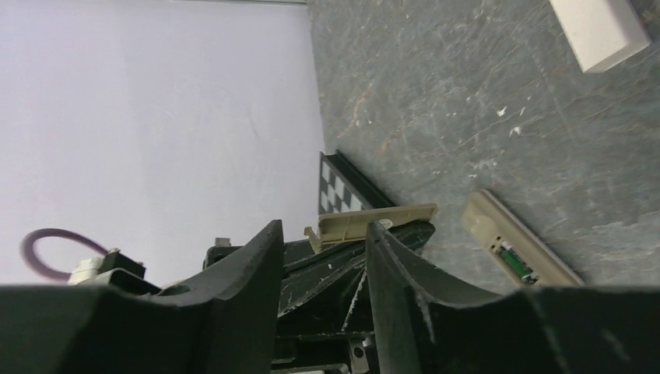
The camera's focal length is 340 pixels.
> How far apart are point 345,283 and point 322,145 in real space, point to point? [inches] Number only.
27.8
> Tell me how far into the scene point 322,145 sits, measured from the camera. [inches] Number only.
34.1
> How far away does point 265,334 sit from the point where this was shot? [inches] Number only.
4.4
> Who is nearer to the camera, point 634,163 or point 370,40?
point 634,163
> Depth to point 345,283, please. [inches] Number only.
7.0
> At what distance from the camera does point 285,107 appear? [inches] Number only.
32.8
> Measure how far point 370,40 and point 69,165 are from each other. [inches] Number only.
25.2
